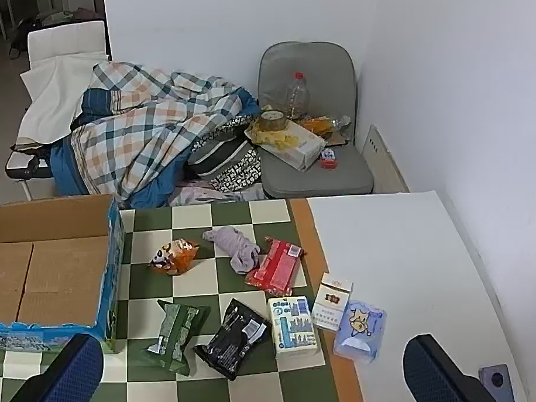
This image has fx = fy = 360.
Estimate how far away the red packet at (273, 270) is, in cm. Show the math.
Actual size ≈ 9.7 cm
Opposite edges: (266, 292), (283, 241)
Size in pixels = √((283 − 266)² + (292 − 241)²) = 54 px
Distance = focal length × actual size ÷ size in pixels = 360 × 9.7 ÷ 54 = 64.7 cm
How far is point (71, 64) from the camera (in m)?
1.231
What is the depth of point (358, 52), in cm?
122.1
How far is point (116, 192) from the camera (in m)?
1.170
